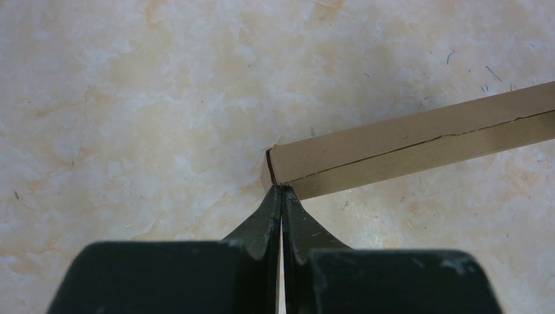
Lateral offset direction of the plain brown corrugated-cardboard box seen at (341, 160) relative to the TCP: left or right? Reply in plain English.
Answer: Right.
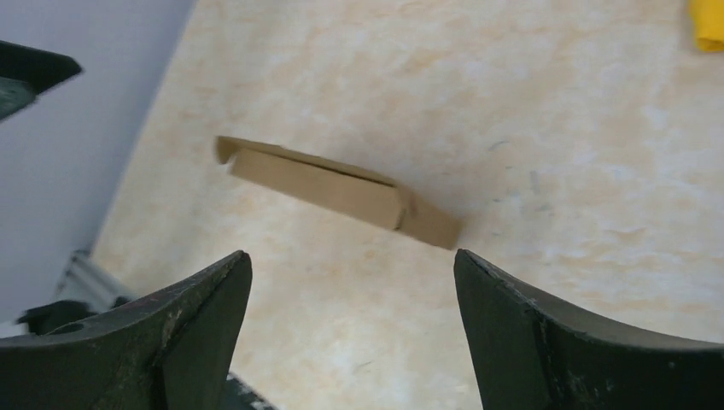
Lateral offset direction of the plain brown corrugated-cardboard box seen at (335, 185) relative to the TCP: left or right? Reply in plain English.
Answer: Left.
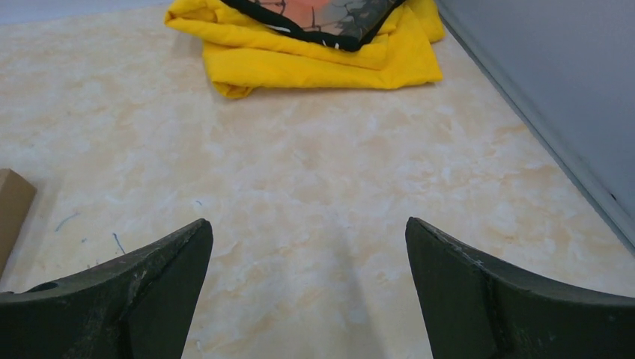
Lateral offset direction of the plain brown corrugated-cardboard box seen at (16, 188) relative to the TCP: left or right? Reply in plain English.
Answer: Left.
